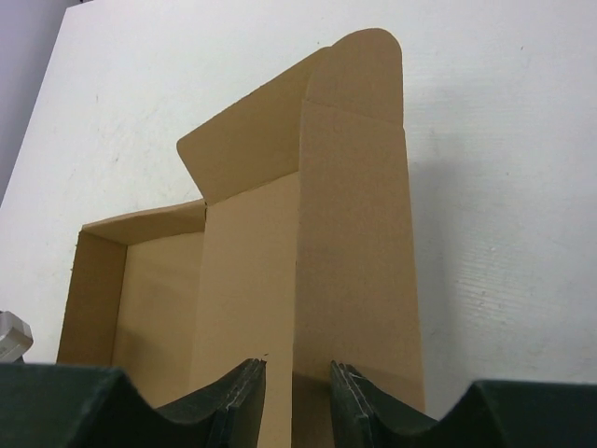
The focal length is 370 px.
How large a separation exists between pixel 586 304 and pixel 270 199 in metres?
0.203

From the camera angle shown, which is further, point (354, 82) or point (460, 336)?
point (460, 336)

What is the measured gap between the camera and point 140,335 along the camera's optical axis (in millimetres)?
354

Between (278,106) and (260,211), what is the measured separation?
72 mm

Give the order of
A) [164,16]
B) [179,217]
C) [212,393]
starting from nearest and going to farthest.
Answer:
[212,393]
[179,217]
[164,16]

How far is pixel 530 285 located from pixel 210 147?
0.225 m

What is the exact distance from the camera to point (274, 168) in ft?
0.779

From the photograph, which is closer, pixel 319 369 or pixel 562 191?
pixel 319 369

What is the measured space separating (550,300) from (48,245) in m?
0.549

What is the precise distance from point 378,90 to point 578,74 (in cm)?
16.2

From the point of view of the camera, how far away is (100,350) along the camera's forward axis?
361 millimetres

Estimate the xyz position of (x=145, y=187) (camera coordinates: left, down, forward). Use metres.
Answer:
(0.168, -0.039, 0.405)

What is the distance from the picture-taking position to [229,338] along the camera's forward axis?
23.7 centimetres

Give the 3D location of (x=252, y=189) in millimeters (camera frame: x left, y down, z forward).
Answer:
(31, -23, 258)

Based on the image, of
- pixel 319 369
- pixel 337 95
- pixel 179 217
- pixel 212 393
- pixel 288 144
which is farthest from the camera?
pixel 179 217

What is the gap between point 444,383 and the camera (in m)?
0.248

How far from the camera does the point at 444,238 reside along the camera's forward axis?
25.8cm

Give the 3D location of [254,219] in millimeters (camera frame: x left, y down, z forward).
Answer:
(29, -2, 249)

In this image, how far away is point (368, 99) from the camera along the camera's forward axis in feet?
0.523

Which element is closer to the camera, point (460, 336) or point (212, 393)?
point (212, 393)

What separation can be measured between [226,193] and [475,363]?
20.8 centimetres

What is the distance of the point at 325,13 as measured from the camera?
0.321 metres

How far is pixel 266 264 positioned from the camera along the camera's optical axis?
23.1 centimetres
